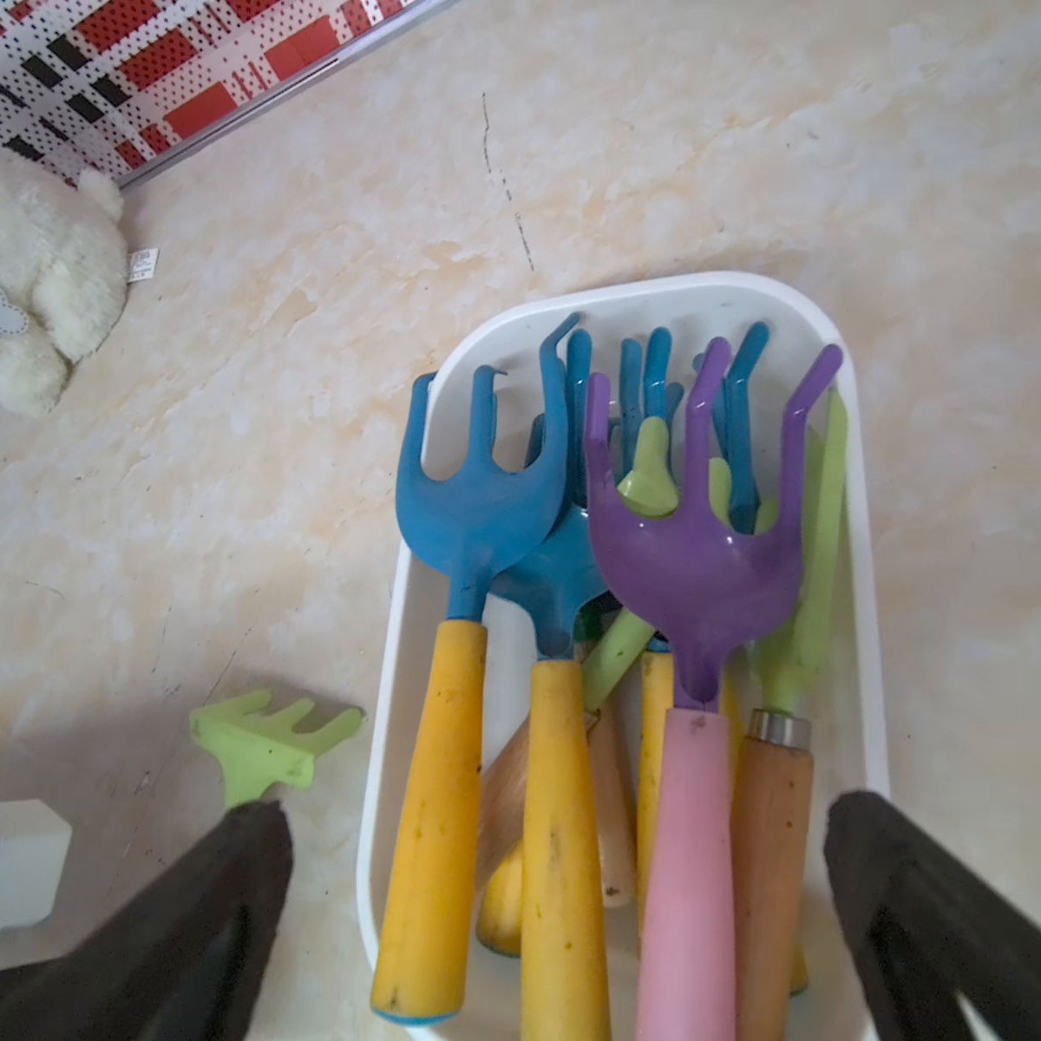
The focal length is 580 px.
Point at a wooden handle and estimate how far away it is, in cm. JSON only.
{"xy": [415, 978], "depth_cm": 15.4}
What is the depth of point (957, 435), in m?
0.235
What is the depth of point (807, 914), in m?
0.199
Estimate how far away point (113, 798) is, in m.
0.330
